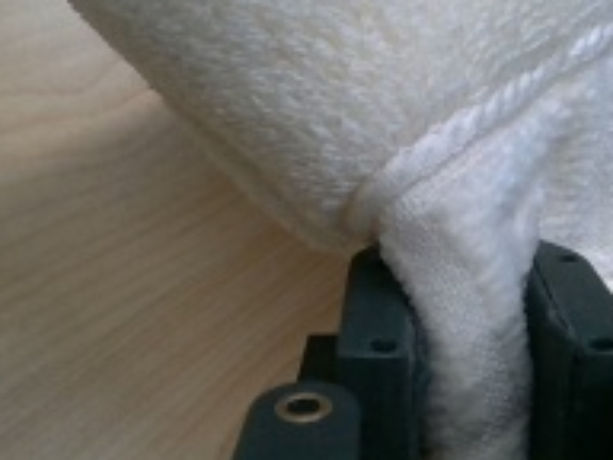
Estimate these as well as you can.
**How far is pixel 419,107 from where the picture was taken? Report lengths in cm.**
approximately 9.0 centimeters

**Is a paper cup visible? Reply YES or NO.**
NO

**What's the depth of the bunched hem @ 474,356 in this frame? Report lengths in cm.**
approximately 8.6 centimeters

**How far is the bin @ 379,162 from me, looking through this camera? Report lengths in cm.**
I can't tell, because I don't see any bin.

